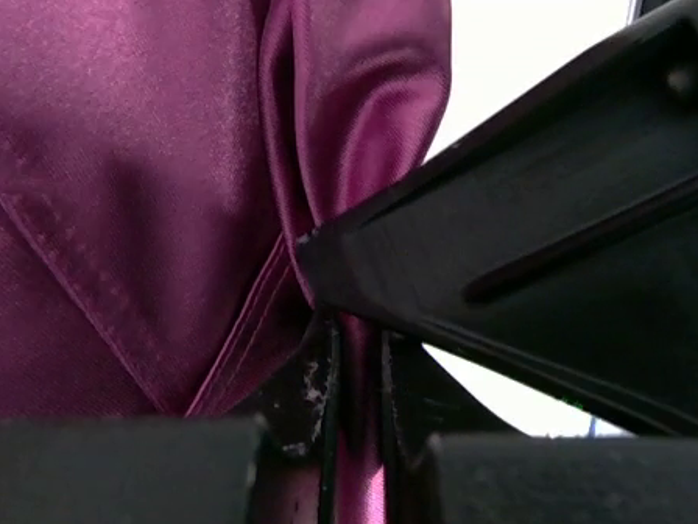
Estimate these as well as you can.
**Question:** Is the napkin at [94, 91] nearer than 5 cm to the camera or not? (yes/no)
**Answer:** no

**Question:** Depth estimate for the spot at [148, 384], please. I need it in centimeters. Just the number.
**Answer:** 11.7

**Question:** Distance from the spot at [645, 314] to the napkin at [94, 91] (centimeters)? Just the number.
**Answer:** 9.4

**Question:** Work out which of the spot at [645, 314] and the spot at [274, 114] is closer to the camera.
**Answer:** spot at [645, 314]

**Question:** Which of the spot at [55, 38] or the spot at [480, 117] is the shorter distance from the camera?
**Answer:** spot at [55, 38]

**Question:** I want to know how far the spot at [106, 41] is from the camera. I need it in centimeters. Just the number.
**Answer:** 10.0

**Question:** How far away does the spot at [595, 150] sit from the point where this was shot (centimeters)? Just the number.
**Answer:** 9.0

